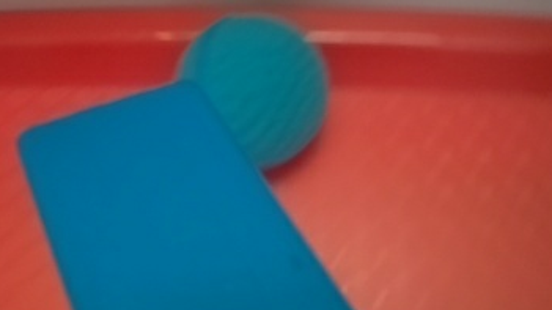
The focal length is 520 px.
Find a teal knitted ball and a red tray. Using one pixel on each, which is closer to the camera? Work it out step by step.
Teal knitted ball: pixel (257, 68), depth ≈ 13.8 cm
Red tray: pixel (508, 175), depth ≈ 15.9 cm
Comparison: 13.8 < 15.9
Closer to the camera: teal knitted ball
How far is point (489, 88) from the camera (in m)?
0.163
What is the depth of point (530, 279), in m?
0.152
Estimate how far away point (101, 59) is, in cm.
16.5
